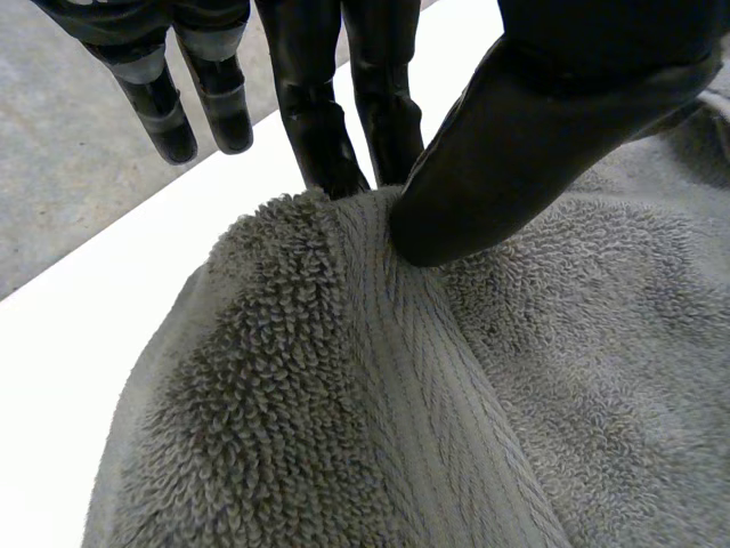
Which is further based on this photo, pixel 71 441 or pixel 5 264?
pixel 5 264

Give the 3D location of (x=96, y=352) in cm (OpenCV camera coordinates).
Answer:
(-21.5, 5.9, 35.5)

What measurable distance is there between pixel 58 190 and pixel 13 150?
2.10 inches

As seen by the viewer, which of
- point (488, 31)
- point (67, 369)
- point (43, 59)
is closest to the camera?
point (67, 369)

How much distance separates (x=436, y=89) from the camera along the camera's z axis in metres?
0.546

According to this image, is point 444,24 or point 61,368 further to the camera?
point 444,24

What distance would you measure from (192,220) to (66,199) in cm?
15.5

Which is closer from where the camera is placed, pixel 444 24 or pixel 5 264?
pixel 5 264

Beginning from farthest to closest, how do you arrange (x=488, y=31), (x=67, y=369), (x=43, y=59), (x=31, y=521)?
(x=488, y=31), (x=43, y=59), (x=67, y=369), (x=31, y=521)

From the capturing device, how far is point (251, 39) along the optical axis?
592mm

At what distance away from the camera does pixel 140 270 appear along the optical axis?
424 mm

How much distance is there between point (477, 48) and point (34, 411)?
630 millimetres

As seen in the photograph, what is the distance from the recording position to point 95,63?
481 millimetres

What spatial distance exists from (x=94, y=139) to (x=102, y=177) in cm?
4.2

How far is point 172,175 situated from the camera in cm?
56.2

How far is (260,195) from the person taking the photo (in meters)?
0.466

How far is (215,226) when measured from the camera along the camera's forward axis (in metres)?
0.445

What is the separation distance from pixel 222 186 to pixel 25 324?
0.234 metres

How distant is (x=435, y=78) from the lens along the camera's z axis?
1.873 feet

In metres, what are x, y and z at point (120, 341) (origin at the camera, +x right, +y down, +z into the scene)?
(-0.196, 0.051, 0.355)

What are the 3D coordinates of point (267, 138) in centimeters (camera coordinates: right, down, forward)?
(-12.5, -17.7, 56.8)

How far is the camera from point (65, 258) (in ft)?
1.634
